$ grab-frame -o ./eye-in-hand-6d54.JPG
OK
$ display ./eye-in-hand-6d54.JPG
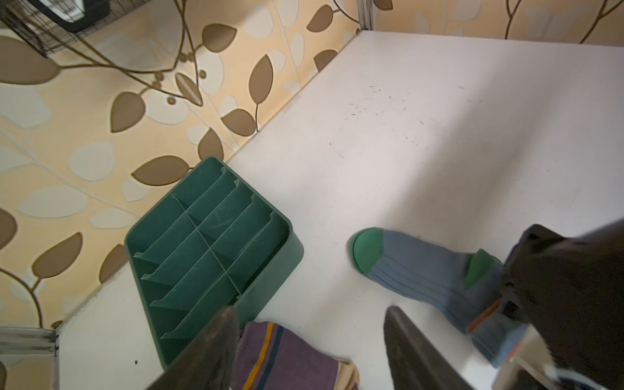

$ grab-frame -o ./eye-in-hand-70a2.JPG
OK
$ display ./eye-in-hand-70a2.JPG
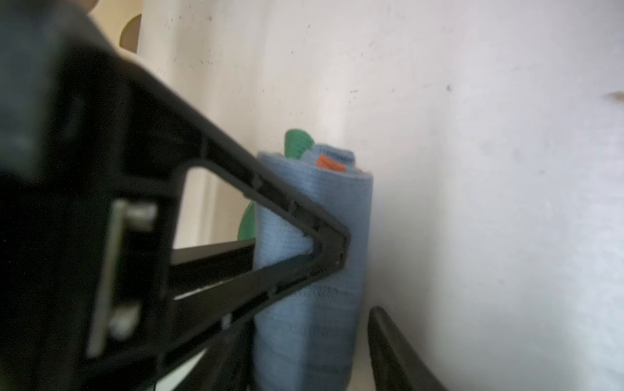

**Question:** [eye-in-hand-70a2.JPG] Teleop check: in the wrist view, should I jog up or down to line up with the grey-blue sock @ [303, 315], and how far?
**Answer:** 0.016 metres up

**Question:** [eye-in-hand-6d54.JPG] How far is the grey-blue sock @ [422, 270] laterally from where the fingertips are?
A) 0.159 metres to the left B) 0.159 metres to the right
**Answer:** B

